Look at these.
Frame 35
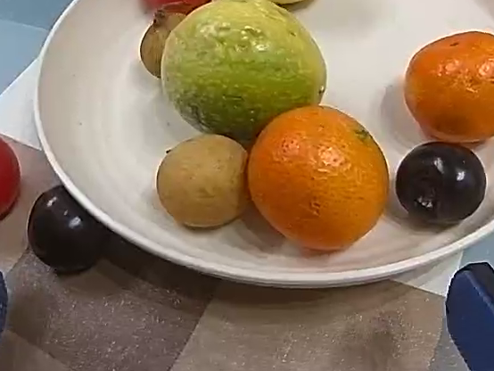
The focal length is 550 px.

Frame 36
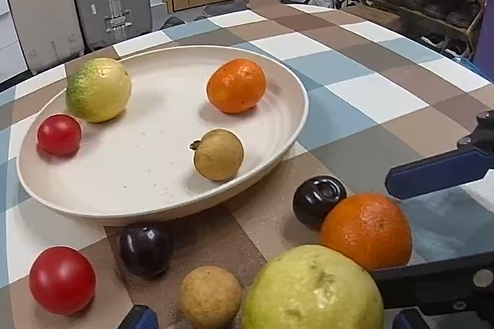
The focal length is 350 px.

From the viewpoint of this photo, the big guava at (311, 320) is 9.8cm away.
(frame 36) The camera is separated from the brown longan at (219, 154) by 17.9cm.
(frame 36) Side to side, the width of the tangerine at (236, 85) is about 4.1cm.
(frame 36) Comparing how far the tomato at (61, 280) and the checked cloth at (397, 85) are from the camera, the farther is the checked cloth.
